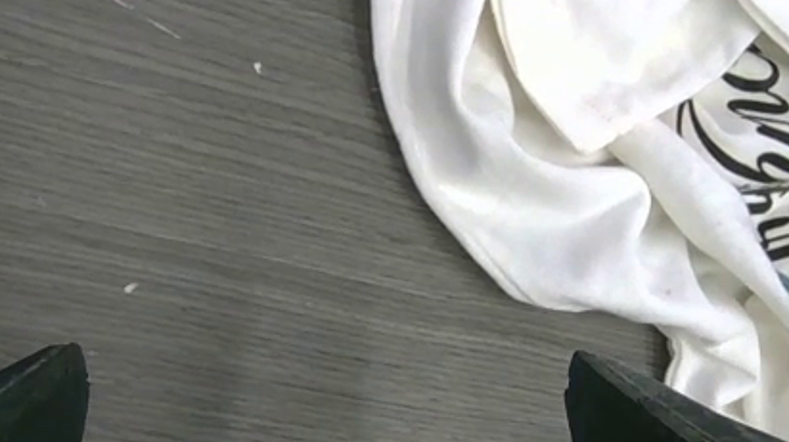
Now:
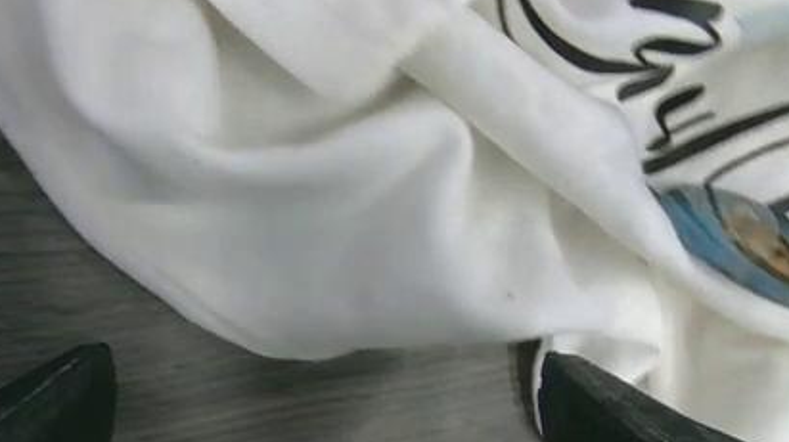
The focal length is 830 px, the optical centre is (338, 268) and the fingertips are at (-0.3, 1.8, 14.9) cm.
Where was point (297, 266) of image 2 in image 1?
[540, 246]
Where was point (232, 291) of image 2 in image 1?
[502, 252]
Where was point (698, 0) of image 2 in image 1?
out of view
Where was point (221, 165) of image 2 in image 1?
[507, 174]
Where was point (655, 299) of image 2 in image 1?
[756, 338]
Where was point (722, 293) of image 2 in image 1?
out of view
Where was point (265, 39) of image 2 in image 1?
[547, 108]
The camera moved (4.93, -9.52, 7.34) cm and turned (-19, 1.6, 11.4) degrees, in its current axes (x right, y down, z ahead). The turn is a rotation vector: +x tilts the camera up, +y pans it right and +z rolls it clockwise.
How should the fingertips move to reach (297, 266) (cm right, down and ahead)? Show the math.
Match in image 1: (540, 246)
Lens distortion: small
With the camera's turn undone = (540, 246) rotated by (19, -1.6, -11.4) degrees = (492, -81)
Parallax in y = -81 − 266 = -347 px
Pixels from centre = -81 − 268 = -349 px
Depth = (focal length × move down − pixels from centre × move ahead) ÷ parallax = (830 × (-9.52) − (-349) × 7.34) ÷ (-347) = (-7901.6 − (-2561.66)) ÷ (-347) = -5339.94 ÷ (-347) = 15.4 cm
Right of the camera = (x − centre x) × depth ÷ focal length = (297 − 338) × 15.4 ÷ 830 = -0.8 cm
Down from the camera = (y − centre y) × depth ÷ focal length = (266 − 268) × 15.4 ÷ 830 = 0.0 cm
From the fingertips = (right, down, depth) − fingertips = (-0.8, 0.0, 15.4) − (-0.3, 1.8, 14.9) = (-0.5, -1.8, 0.5) cm
Would the fingertips close on that exact spot? no
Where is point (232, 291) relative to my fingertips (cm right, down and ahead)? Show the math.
Match in image 1: (502, 252)
Lens distortion: small
With the camera's turn undone = (502, 252) rotated by (19, -1.6, -11.4) degrees = (453, -66)
Parallax in y = -66 − 291 = -357 px
Pixels from centre = -66 − 268 = -334 px
Depth = (focal length × move down − pixels from centre × move ahead) ÷ parallax = (830 × (-9.52) − (-334) × 7.34) ÷ (-357) = (-7901.6 − (-2451.56)) ÷ (-357) = -5450.04 ÷ (-357) = 15.3 cm
Right of the camera = (x − centre x) × depth ÷ focal length = (232 − 338) × 15.3 ÷ 830 = -2.0 cm
Down from the camera = (y − centre y) × depth ÷ focal length = (291 − 268) × 15.3 ÷ 830 = 0.4 cm
From the fingertips = (right, down, depth) − fingertips = (-2.0, 0.4, 15.3) − (-0.3, 1.8, 14.9) = (-1.7, -1.4, 0.4) cm
Would the fingertips close on that exact spot? maybe
